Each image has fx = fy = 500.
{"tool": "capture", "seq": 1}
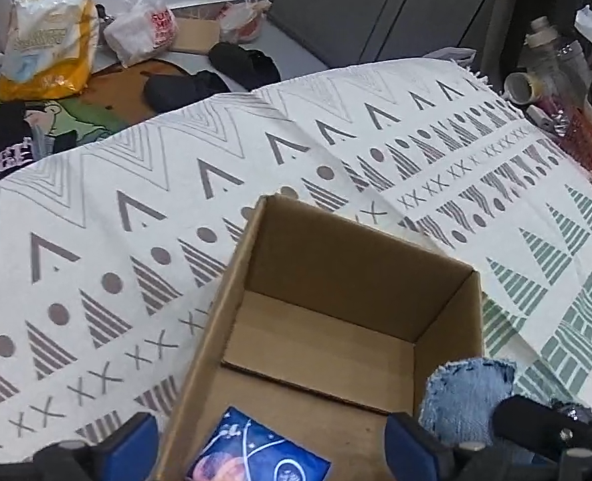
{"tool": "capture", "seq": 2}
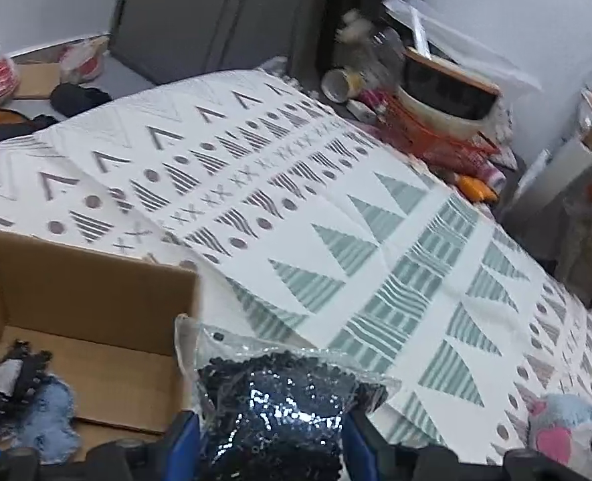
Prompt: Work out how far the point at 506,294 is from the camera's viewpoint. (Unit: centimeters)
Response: 56.2 cm.

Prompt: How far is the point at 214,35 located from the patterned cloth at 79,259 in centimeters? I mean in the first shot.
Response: 123.8 cm.

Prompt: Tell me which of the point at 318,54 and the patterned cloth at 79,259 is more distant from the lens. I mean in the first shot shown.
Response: The point at 318,54.

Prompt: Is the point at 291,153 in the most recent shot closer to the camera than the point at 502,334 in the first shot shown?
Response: No.

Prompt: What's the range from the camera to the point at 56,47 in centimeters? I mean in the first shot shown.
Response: 100.3 cm.

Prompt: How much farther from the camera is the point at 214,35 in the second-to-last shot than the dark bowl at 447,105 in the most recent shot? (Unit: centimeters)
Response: 70.8 cm.

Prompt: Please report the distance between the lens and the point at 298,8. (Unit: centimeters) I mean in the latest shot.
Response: 79.9 cm.

